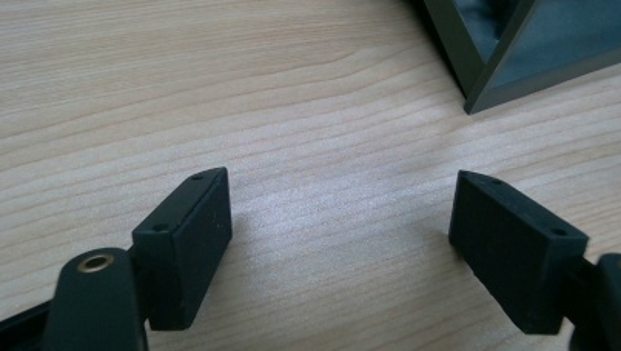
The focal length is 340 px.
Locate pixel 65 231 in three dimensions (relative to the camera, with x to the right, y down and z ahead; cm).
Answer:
(-7.9, 1.8, 10.6)

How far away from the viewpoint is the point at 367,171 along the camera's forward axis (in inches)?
4.70

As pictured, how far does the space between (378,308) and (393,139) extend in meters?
0.061

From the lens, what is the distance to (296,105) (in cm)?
13.2

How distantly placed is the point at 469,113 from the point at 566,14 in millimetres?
54

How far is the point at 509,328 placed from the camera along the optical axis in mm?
96

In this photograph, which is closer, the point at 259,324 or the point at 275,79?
the point at 259,324

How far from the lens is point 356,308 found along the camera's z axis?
0.098m

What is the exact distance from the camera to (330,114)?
5.13 inches

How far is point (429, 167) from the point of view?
121 mm

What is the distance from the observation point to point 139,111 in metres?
0.129

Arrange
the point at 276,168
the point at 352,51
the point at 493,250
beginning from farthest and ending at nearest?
the point at 352,51, the point at 276,168, the point at 493,250

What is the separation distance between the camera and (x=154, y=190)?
11.4 centimetres

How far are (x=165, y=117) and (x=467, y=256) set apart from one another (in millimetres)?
114

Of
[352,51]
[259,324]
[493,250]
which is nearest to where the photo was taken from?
[493,250]

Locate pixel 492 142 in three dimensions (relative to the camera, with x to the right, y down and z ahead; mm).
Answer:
(69, -13, 126)

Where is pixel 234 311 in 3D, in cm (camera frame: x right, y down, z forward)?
(-2.2, 4.0, 9.8)

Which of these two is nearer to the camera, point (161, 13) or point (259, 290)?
point (259, 290)

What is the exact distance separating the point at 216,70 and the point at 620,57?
0.563 ft

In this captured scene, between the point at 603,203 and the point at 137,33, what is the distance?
0.197 m

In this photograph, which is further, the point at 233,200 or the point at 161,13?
the point at 161,13

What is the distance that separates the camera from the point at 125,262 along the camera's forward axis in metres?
0.062

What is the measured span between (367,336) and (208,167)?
75 millimetres
